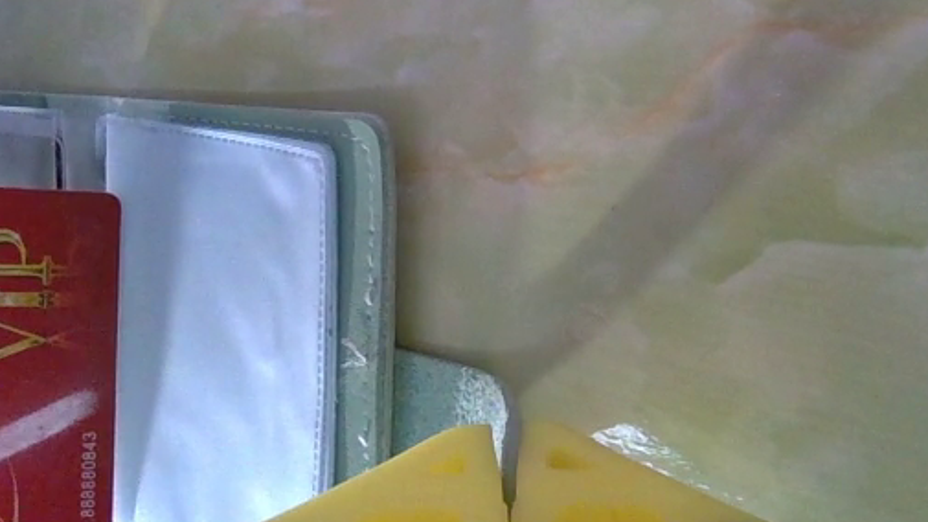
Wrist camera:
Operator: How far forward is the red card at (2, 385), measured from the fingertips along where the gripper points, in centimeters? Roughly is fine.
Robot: 5 centimeters.
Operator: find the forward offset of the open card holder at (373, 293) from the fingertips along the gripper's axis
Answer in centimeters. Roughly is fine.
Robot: 3 centimeters.
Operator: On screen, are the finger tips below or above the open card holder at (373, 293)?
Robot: Below.
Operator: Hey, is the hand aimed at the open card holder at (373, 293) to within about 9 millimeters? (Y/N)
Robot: N.
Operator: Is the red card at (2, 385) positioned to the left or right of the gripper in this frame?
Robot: Left.
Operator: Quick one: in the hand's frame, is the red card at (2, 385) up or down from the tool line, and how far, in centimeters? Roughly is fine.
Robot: 3 centimeters down.
